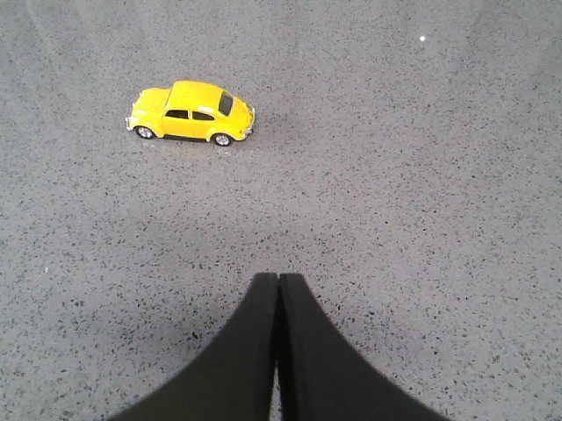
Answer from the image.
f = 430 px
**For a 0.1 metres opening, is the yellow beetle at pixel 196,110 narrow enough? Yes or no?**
Yes.

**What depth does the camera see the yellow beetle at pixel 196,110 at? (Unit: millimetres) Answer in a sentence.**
The distance between the lens and the yellow beetle at pixel 196,110 is 359 millimetres.

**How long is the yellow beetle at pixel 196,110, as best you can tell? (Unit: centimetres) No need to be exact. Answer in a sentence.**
Judging from the image, the yellow beetle at pixel 196,110 is about 10 centimetres long.

